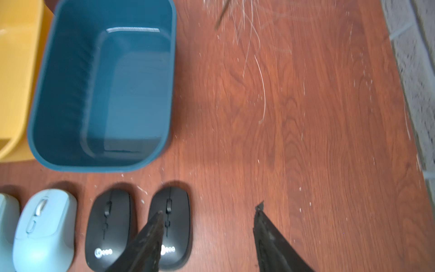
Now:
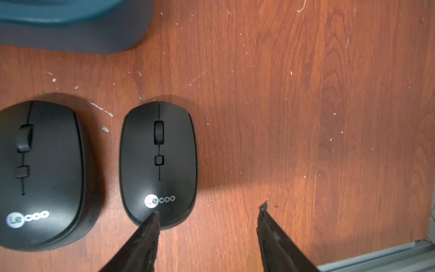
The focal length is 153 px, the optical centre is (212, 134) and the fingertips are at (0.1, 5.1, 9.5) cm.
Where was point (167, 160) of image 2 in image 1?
[172, 223]
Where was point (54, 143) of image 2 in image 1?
[119, 211]
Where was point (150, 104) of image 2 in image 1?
[166, 188]
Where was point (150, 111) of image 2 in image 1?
[165, 193]
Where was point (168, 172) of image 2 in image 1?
[171, 231]
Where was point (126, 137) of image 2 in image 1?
[152, 208]
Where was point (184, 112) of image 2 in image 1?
[185, 192]
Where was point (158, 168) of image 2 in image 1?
[166, 228]
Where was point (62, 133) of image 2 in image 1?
[123, 205]
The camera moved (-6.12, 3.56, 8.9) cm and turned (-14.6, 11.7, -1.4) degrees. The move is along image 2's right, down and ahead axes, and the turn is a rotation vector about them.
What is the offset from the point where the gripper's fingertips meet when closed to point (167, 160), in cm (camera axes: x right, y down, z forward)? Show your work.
In image 1: (172, 223)
Lens distortion: small
Without the rotation = (172, 223) rotated by (14.6, -11.7, 1.4) degrees = (141, 180)
Parallax in x = 141 - 167 = -26 px
Pixels from centre = 141 - 212 = -71 px
Depth = (focal length × move right - pixels from centre × move ahead) / parallax = (153 × (-6.12) - (-71) × 8.9) / (-26) = (-936.36 - (-631.9)) / (-26) = -304.46 / (-26) = 11.7 cm
Right of the camera ≈ -3.5 cm
Down from the camera ≈ 1.8 cm
From the fingertips = (right, down, depth) - fingertips = (-3.5, 1.8, 11.7) - (0.1, 5.1, 9.5) = (-3.6, -3.3, 2.2) cm
Between the fingers? no
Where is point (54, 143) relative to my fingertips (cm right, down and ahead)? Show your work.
In image 1: (119, 211)
Lens distortion: small, but non-square pixels can throw off triangulation
Estimated depth ≈ 9.9 cm
Right of the camera = (x - centre x) × depth / focal length = (54 - 212) × 9.9 / 153 = -10.2 cm
Down from the camera = (y - centre y) × depth / focal length = (143 - 134) × 9.9 / 153 = 0.6 cm
From the fingertips = (right, down, depth) - fingertips = (-10.2, 0.6, 9.9) - (0.1, 5.1, 9.5) = (-10.3, -4.5, 0.4) cm
Between the fingers? no
